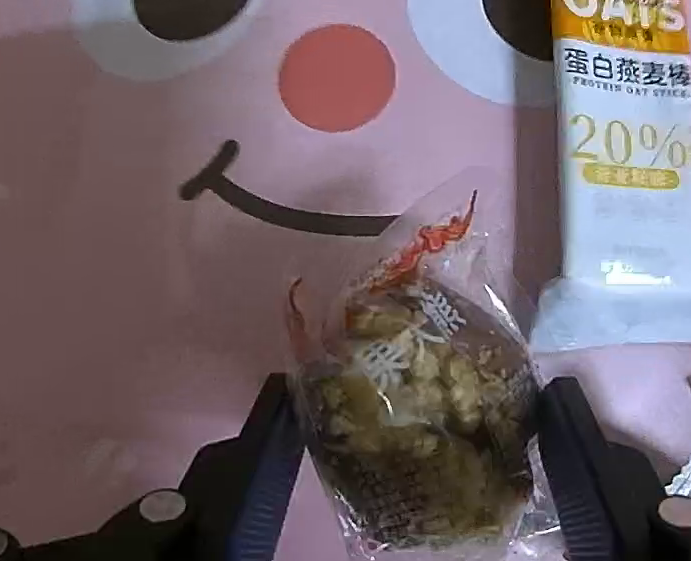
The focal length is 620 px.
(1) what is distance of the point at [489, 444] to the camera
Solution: around 10.0 cm
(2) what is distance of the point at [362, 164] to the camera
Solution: around 17.6 cm
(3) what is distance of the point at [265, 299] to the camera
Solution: around 17.4 cm
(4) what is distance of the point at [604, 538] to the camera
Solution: around 7.4 cm
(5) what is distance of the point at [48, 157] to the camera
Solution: around 18.0 cm
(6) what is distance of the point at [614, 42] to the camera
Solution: around 15.6 cm
